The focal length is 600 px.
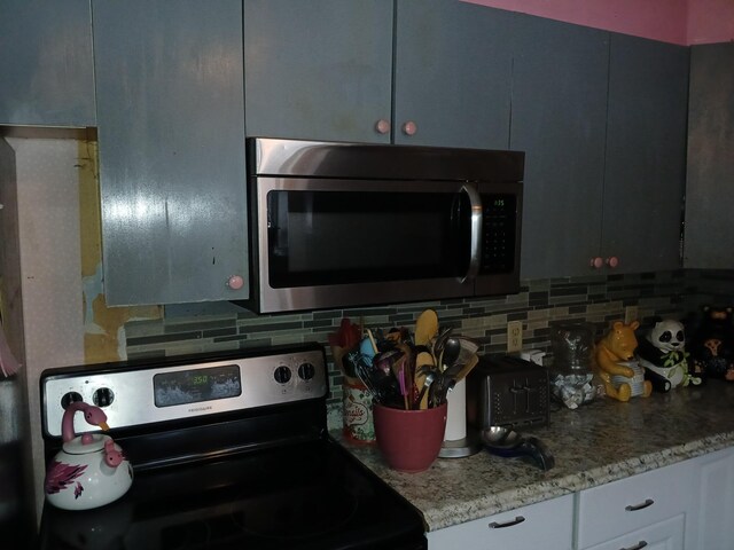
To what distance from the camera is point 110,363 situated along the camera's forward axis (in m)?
1.45

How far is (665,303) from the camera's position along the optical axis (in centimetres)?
236

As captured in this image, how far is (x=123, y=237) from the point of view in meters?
1.19

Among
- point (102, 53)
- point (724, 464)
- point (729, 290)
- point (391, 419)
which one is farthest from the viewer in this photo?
point (729, 290)

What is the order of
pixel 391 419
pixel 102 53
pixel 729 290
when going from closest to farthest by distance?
pixel 102 53
pixel 391 419
pixel 729 290

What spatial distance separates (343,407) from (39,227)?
880 mm

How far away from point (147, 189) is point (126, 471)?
603 mm

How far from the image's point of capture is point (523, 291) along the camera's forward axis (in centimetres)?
204

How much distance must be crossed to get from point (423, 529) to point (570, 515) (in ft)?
1.42

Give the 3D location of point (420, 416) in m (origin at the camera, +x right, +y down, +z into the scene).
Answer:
(0.12, 0.32, 1.35)

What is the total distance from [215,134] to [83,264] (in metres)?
0.49

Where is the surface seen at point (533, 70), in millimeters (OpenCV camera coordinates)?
(448, -549, 1603)

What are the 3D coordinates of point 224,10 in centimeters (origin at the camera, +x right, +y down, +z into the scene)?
(-29, -54, 122)

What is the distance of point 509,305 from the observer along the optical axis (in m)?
2.01

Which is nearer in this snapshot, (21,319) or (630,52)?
(21,319)

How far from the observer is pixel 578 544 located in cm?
144

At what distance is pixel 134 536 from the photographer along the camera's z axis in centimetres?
115

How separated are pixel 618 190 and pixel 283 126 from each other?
1057 mm

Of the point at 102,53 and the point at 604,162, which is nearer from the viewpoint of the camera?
the point at 102,53

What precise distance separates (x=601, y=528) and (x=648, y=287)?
1141 mm

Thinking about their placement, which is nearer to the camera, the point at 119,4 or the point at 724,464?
the point at 119,4

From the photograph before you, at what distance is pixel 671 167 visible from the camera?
1891 mm

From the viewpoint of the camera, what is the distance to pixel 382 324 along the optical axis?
1.77 meters
